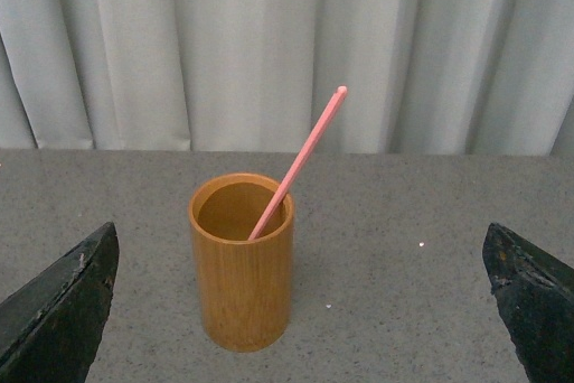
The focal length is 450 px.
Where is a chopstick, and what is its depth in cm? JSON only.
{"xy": [300, 160], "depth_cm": 34.0}
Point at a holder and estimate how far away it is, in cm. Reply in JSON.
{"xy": [242, 269], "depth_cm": 32.6}
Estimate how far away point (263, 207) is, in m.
0.375
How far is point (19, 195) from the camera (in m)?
0.556
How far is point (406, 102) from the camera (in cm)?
66.6
